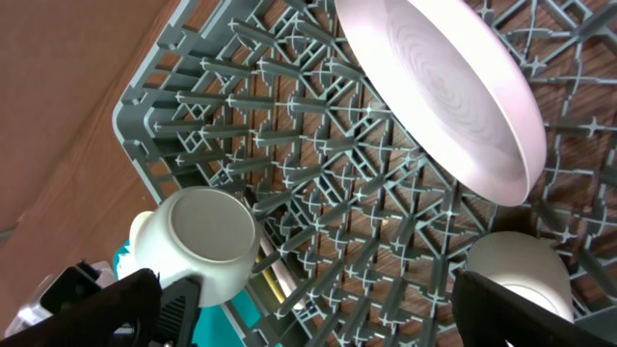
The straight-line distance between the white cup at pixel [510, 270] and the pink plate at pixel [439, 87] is 15.7 centimeters.
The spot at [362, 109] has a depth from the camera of 33.9 centimeters.
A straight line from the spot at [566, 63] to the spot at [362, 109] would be 18.0 centimeters long.
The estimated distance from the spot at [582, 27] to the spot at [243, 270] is 34.1 centimeters.
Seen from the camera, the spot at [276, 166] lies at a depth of 41.5 centimeters.
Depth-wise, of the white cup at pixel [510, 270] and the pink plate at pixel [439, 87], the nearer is the white cup.
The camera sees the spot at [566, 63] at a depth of 26.5 centimeters.
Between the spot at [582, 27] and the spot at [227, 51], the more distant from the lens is the spot at [227, 51].
